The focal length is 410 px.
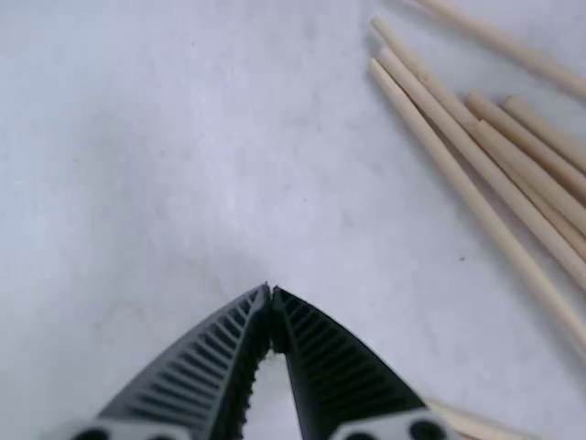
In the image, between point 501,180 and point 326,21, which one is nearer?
point 501,180

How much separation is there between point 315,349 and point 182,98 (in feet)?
0.45

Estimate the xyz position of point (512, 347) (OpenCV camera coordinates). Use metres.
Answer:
(0.077, 0.045, 0.147)

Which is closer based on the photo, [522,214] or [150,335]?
[522,214]

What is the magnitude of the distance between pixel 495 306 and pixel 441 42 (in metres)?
0.10

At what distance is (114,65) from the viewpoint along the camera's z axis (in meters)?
0.20

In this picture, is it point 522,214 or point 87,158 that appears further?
point 87,158

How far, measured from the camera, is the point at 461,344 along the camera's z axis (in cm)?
15.0

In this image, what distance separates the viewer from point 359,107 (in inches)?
6.70

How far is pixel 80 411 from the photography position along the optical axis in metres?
0.18

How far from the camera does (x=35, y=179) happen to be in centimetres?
20.3

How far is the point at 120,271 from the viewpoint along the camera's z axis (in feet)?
0.61

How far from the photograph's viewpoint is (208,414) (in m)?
0.08

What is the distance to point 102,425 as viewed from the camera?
74 mm

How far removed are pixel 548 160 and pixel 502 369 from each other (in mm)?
76

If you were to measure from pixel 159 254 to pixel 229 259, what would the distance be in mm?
33

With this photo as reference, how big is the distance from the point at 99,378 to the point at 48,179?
97 millimetres

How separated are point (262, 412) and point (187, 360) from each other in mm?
79

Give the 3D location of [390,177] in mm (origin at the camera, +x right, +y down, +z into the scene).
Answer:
(38, -17, 164)

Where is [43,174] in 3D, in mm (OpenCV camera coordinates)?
(-122, -22, 202)

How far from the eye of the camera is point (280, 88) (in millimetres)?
179
